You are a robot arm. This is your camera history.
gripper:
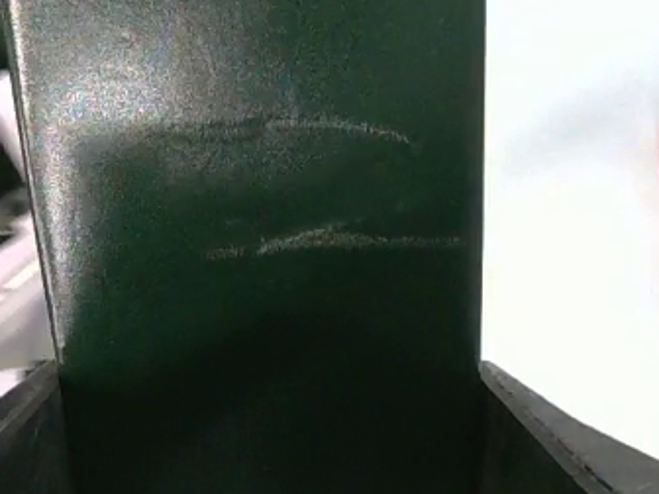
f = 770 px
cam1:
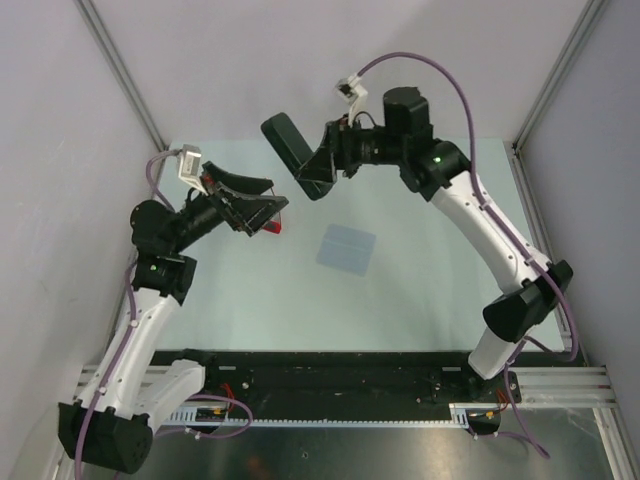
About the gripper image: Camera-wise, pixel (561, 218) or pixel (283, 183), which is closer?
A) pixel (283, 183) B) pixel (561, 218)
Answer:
A
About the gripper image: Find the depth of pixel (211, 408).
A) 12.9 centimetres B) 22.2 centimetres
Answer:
A
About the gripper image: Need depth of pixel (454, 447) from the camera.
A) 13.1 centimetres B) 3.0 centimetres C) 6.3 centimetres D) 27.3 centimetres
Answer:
A
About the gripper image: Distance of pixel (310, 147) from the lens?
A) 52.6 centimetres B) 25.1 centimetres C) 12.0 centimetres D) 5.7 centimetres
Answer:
C
